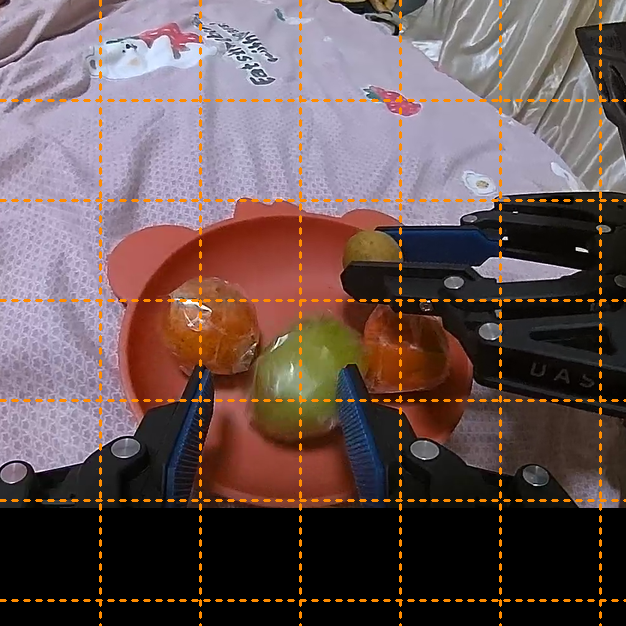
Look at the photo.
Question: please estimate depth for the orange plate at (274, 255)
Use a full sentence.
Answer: The camera depth at the orange plate at (274, 255) is 18.8 cm.

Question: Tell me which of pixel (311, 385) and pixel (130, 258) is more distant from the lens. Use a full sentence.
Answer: Depth comparison of pixel (311, 385) and pixel (130, 258): the farther is pixel (130, 258).

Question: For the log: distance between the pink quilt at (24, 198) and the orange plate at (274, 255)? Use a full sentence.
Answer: The pink quilt at (24, 198) and the orange plate at (274, 255) are 13.7 cm apart.

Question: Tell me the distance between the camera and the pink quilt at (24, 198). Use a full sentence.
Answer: The pink quilt at (24, 198) sits 15.7 cm from the camera.

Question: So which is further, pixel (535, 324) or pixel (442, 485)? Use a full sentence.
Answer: Ranking pixel (535, 324) and pixel (442, 485) by depth, the farther comes out as pixel (535, 324).

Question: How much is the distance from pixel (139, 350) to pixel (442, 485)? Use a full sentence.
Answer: Measured point to point, pixel (139, 350) and pixel (442, 485) are 11.0 cm apart.

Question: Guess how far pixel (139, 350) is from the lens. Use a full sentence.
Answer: The depth of pixel (139, 350) is 12.7 cm.

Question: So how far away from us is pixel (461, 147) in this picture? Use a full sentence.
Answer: From the viewpoint of this photo, pixel (461, 147) is 33.1 cm away.

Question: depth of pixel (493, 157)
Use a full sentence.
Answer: Seen from the camera, pixel (493, 157) lies at a depth of 34.2 cm.

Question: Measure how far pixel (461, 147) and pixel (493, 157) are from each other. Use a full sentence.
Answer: The segment joining pixel (461, 147) and pixel (493, 157) has a length of 4.1 cm.

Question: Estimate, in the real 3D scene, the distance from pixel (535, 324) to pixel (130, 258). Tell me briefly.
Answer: Straight-line distance, pixel (535, 324) to pixel (130, 258): 15.1 cm.

